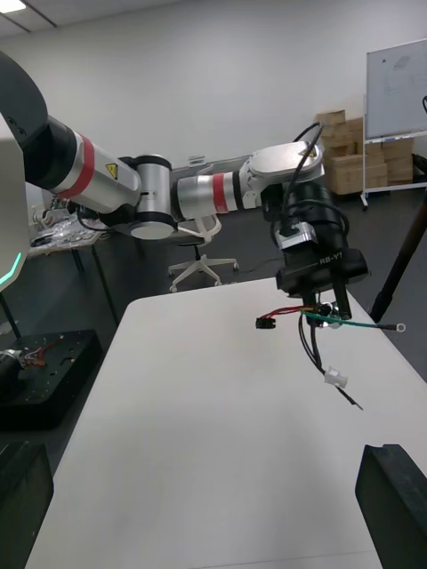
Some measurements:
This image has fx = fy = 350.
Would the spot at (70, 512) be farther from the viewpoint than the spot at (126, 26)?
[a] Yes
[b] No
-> b
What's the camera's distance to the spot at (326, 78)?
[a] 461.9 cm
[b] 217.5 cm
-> a
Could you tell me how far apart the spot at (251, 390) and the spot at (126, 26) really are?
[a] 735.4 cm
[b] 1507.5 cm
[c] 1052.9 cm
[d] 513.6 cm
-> d
